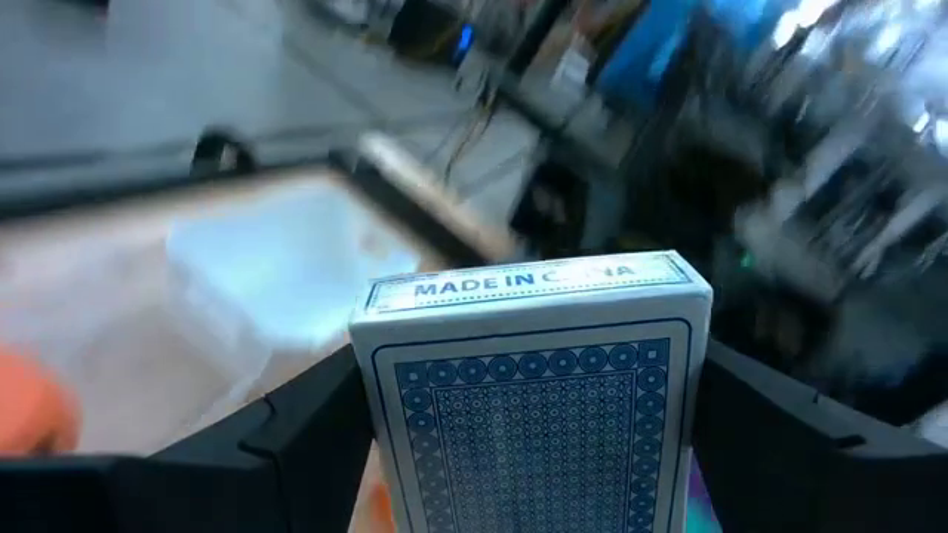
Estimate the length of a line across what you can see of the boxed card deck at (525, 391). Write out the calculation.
Physical span ≈ 6.1 cm
Edges: (366, 391), (695, 391)
Span in pixels = 695 - 366 = 329 px
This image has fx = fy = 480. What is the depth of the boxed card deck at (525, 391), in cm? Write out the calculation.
Depth = focal length · physical span / span in pixels = 480 · 6.1 / 329 = 8.9 cm
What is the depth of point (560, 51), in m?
1.07
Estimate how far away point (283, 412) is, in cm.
7.0
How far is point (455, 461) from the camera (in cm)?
9.4
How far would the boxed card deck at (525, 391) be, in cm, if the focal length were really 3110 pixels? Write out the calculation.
Depth = focal length · physical span / span in pixels = 3110 · 6.1 / 329 = 57.7 cm
